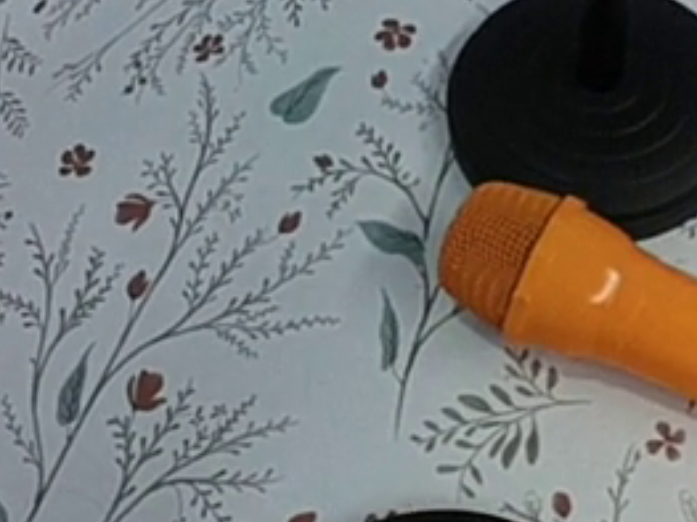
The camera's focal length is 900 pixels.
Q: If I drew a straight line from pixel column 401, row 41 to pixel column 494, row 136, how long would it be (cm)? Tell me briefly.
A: Looks like 7.2 cm.
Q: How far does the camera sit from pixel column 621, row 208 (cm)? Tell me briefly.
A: Approximately 29.0 cm.
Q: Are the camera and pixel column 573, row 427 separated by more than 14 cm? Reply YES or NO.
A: YES
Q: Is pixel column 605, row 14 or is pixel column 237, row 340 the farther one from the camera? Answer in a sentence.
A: The more distant is pixel column 237, row 340.
